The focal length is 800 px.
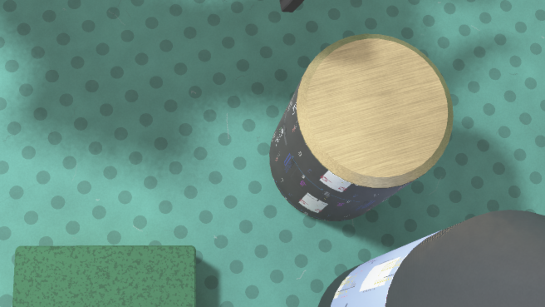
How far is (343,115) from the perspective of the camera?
1.196 feet

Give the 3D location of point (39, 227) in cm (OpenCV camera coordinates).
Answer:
(-12.9, 4.1, 44.3)

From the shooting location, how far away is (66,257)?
1.343ft

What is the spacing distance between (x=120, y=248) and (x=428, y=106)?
0.17 meters

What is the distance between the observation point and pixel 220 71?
478 mm

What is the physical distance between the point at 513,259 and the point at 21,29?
1.086 feet

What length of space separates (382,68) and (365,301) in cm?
10.7

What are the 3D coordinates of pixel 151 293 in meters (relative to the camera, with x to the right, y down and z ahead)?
(-0.062, 0.072, 0.411)

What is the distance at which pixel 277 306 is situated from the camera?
450 millimetres

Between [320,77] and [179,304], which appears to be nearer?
[320,77]

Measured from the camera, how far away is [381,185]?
363mm

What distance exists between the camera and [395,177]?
1.186 feet

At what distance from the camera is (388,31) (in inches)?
19.59

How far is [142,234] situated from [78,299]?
59 mm

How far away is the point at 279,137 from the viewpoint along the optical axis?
42.3 centimetres

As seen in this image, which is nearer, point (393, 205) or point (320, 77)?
point (320, 77)
